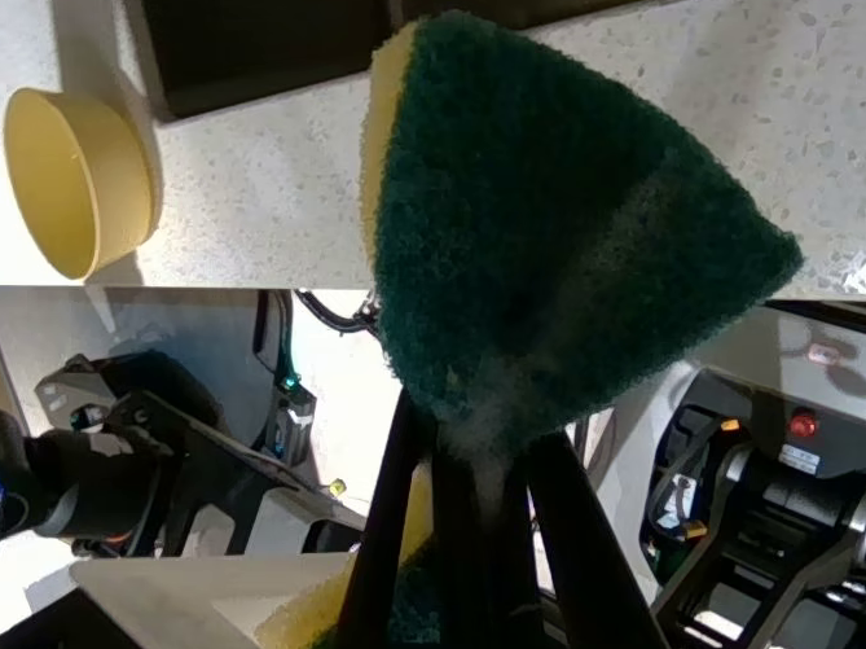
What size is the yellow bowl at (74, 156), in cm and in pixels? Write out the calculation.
True span ≈ 10.2 cm
Opposite edges: (56, 94), (105, 264)
Apparent span = √((105 − 56)² + (264 − 94)²) = 177 px
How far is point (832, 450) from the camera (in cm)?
90.6
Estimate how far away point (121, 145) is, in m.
0.51
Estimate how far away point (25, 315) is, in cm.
309.6
